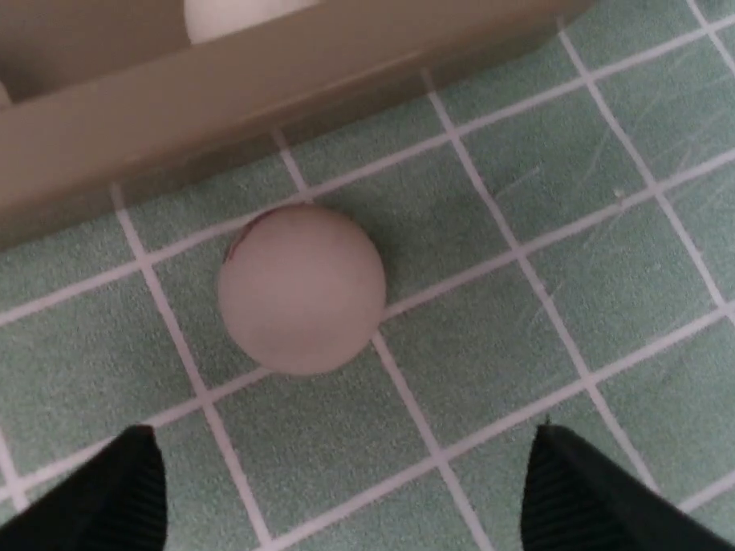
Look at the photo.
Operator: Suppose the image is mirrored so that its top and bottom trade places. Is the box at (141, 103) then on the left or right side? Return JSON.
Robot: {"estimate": "left"}
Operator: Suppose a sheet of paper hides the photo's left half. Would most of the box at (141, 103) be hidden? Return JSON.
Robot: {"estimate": "yes"}
